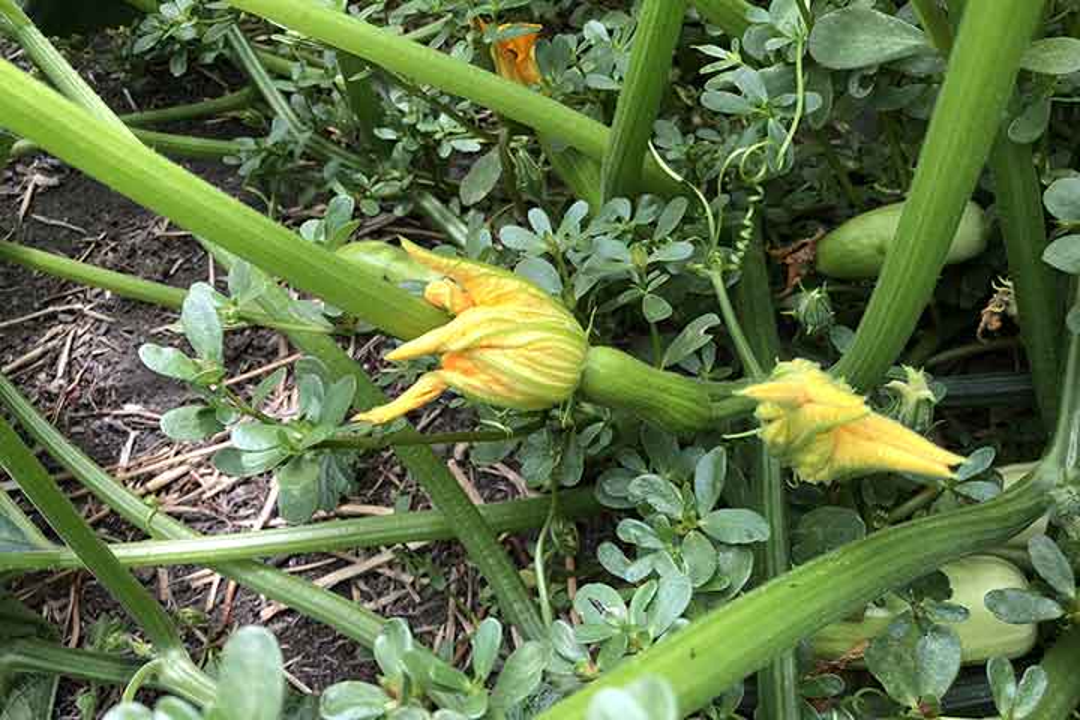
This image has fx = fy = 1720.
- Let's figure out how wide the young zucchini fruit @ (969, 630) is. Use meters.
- 0.041 m.
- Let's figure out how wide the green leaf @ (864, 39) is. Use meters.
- 0.022 m.
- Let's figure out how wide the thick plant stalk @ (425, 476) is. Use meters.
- 0.013 m.
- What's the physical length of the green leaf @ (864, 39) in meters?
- 0.044 m.
